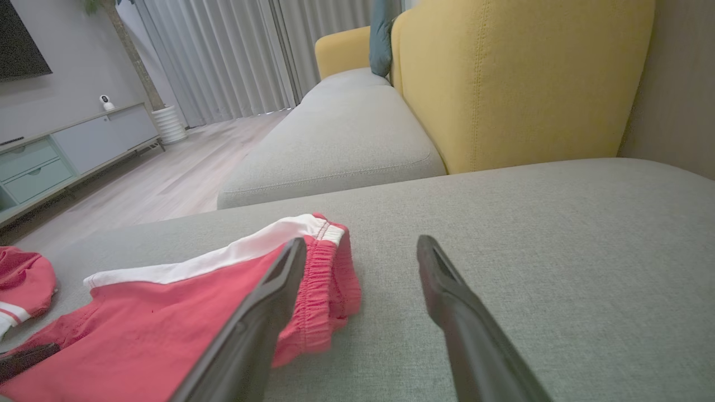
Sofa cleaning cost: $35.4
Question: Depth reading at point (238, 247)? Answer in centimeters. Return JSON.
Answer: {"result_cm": 25.8}

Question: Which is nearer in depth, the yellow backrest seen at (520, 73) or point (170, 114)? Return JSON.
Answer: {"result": "yellow backrest seen at (520, 73)"}

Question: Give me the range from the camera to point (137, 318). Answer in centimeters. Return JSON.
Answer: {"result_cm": 23.8}

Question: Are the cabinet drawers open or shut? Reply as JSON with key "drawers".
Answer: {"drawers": "shut"}

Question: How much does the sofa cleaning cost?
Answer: $35.4

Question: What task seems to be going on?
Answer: The gripper seems to be handling clothes lying on a sofa.

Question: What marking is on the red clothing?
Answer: a white stripe

